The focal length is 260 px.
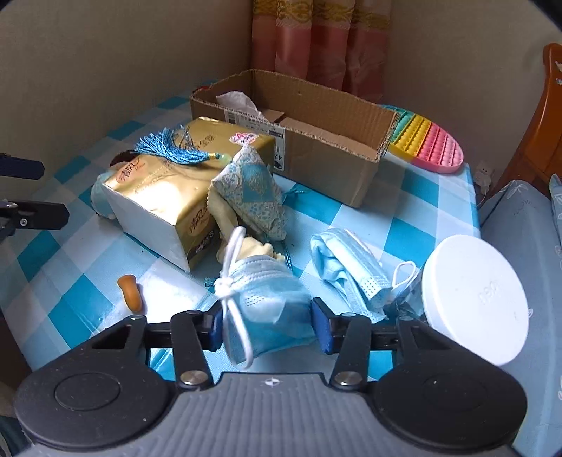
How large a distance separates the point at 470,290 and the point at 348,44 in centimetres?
72.3

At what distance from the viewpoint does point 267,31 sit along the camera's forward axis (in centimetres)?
48.4

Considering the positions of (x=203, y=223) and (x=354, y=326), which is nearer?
(x=354, y=326)

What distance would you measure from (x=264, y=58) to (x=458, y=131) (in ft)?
2.77

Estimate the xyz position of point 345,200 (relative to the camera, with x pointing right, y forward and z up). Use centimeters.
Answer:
(7.6, 25.9, 4.2)

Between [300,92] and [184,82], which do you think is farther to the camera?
[184,82]

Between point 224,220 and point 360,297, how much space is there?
0.355ft

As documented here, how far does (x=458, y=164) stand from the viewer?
327 millimetres

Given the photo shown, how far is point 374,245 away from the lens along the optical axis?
0.23 m

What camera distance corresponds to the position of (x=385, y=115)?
28.2 centimetres

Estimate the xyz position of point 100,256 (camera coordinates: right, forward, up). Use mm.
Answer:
(-160, 208, -14)

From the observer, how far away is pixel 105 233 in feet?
0.74

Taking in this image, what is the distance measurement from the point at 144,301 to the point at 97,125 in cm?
32.9

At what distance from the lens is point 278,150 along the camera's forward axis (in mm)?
258

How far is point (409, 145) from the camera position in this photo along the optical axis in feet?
1.13

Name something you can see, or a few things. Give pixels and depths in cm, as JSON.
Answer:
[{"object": "crumpled blue face mask", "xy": [267, 309], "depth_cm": 11.8}, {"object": "checked tablecloth", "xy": [404, 232], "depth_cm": 24.7}]

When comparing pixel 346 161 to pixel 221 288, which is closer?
pixel 221 288

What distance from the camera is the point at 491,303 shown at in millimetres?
120
